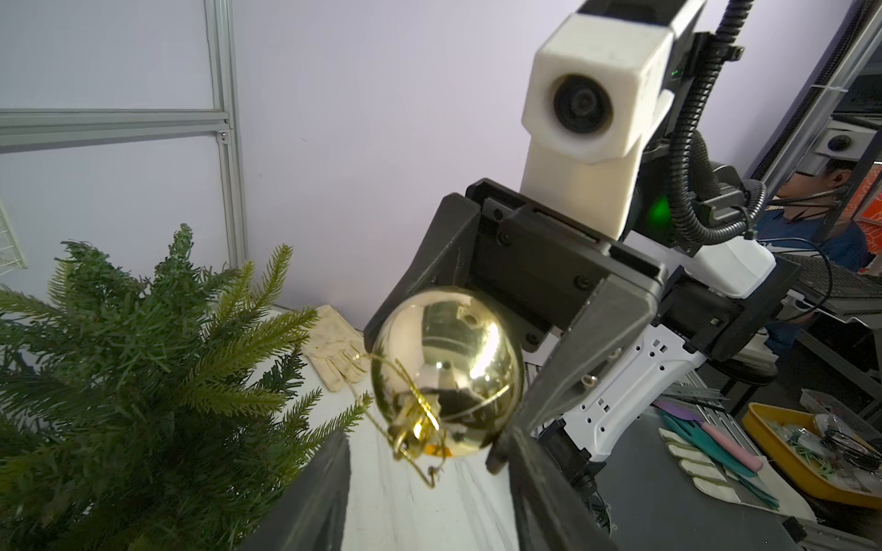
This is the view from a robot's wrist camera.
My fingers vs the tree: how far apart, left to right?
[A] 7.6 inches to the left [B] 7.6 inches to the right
A
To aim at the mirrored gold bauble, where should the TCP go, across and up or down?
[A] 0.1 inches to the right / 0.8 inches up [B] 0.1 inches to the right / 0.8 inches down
A
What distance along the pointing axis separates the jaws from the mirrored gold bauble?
0.5 inches
